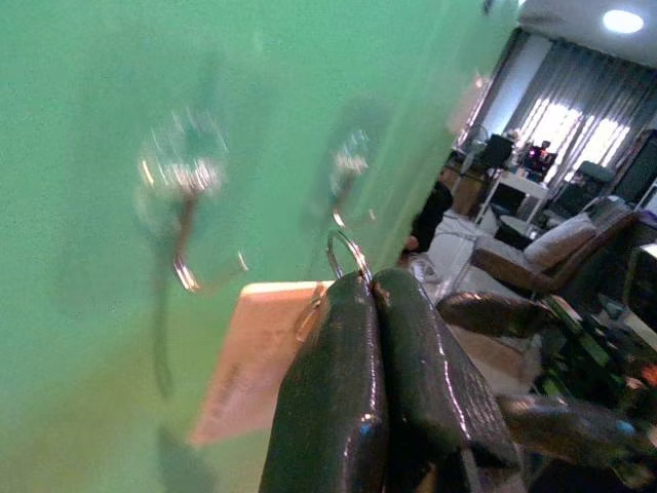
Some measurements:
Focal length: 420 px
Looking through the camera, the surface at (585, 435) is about 17.9 cm away.
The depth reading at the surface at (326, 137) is 16.2 cm.
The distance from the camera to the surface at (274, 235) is 16.4 cm.
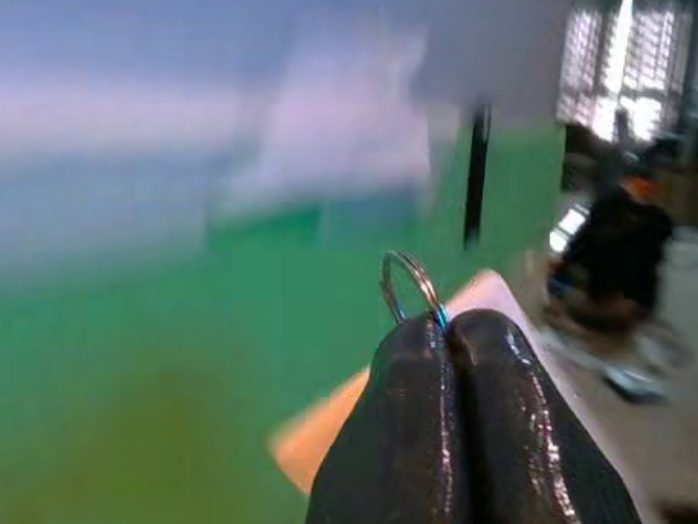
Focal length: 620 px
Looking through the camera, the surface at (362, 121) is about 19.8 cm away.
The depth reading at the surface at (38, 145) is 11.6 cm.
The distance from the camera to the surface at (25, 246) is 11.7 cm.
